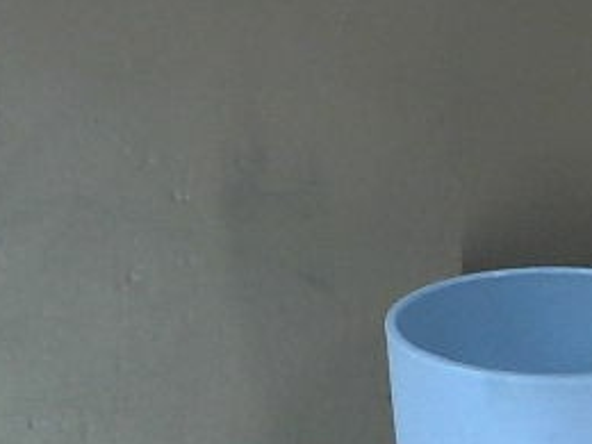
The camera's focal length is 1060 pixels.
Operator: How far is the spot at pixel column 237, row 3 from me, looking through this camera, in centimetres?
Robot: 27.8 cm
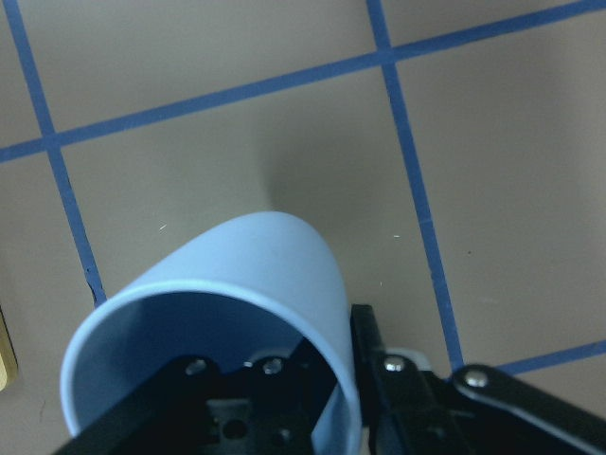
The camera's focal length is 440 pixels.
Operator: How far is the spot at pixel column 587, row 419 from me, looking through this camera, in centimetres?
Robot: 9.2 cm
